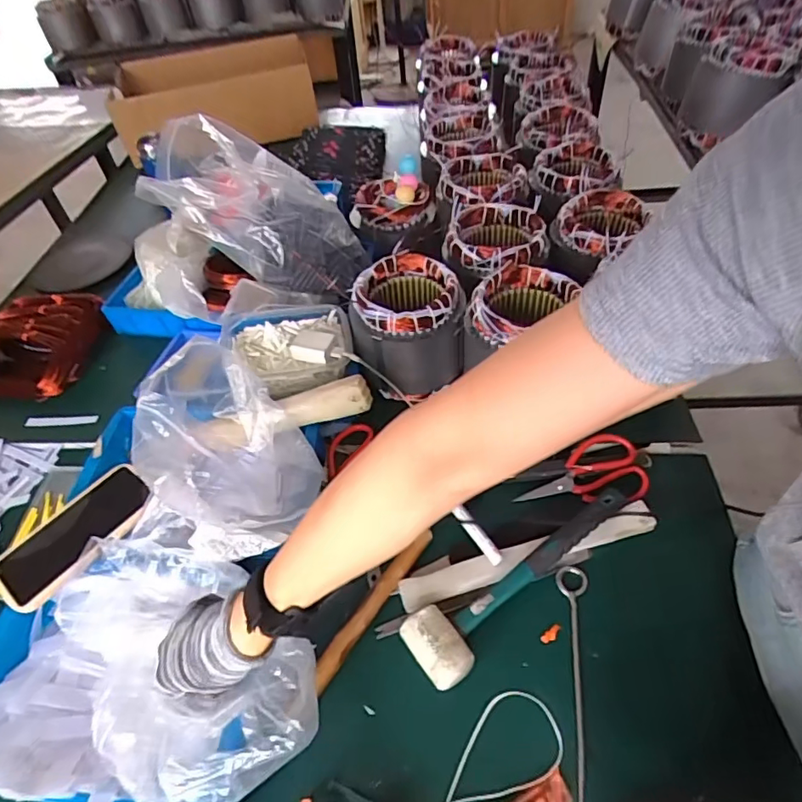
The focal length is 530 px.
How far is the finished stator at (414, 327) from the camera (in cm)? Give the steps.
Endpoints: (405, 251), (405, 400)
Real span ≈ 21.4 cm
Span in the image = 400 − 251 = 149 px
Depth = focal length × real span ÷ span in the image = 530 × 21.4 ÷ 149 = 76.1 cm
